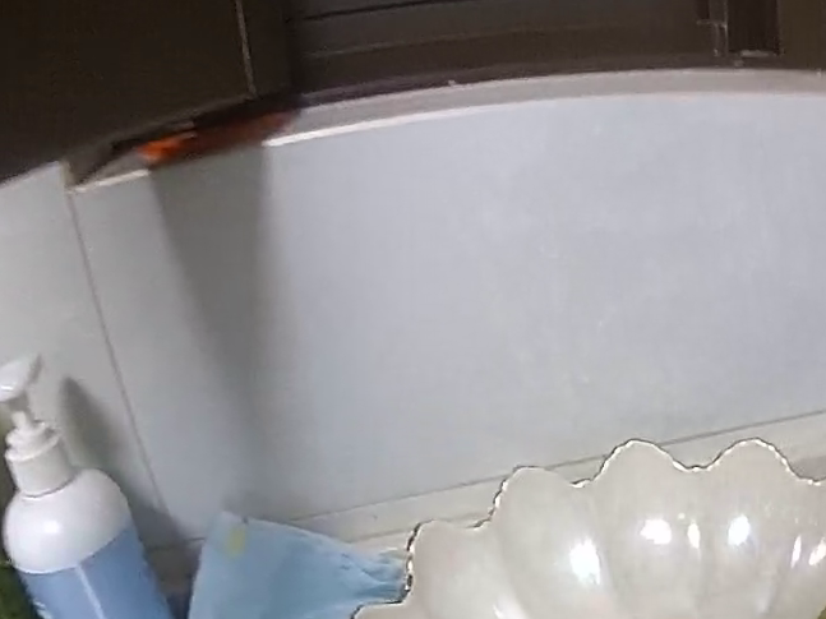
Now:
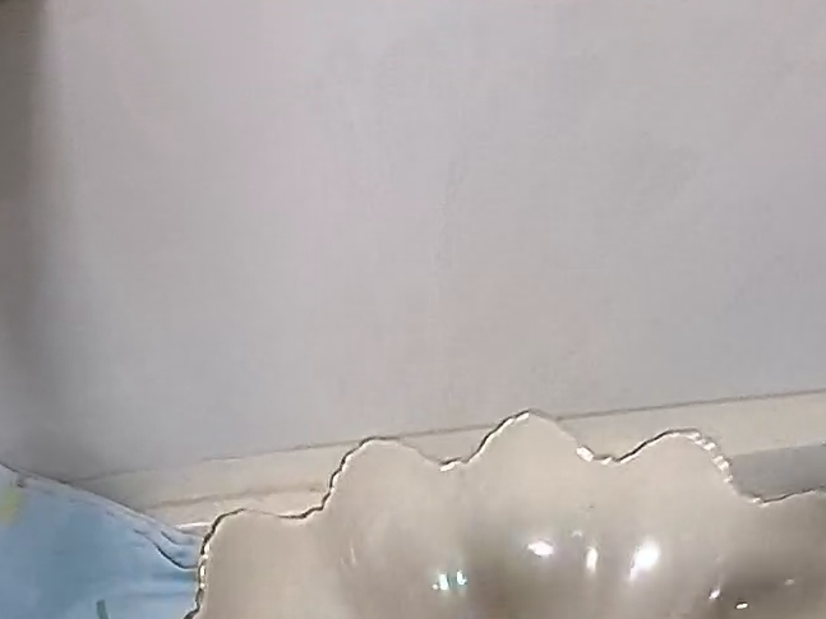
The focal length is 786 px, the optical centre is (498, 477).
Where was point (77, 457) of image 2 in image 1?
[287, 504]
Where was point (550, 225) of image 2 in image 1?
[634, 296]
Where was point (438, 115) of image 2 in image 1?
[548, 224]
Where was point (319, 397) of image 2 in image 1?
[478, 442]
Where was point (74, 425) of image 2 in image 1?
[287, 477]
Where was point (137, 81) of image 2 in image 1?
[337, 211]
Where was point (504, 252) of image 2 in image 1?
[604, 319]
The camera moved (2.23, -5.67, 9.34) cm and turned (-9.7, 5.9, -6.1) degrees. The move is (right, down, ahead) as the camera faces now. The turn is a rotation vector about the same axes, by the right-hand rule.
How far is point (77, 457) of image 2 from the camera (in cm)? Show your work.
Match in image 1: (287, 504)
Lens distortion: too large to triangulate
Depth ≈ 27.8 cm
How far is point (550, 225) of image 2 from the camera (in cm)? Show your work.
Match in image 1: (634, 296)
Lens distortion: too large to triangulate
Depth ≈ 26.7 cm
